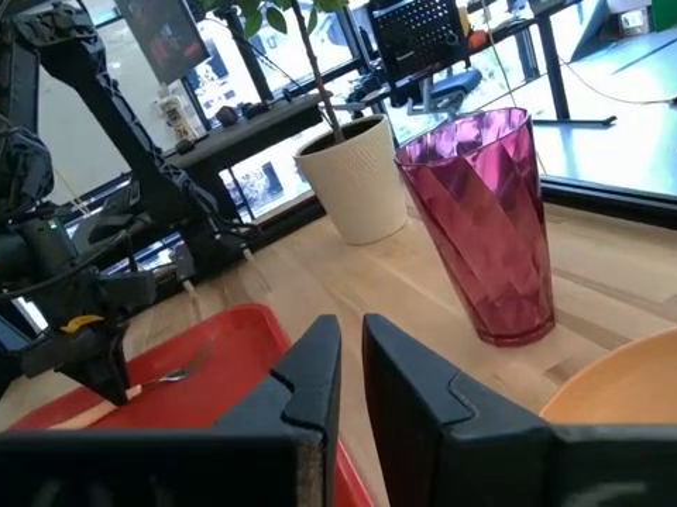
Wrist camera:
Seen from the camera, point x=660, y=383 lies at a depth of 10 inches.
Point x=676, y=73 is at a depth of 124 inches.
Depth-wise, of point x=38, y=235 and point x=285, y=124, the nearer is point x=38, y=235.
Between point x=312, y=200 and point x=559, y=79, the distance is 119 inches.
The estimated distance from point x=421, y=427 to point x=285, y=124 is 36 inches.
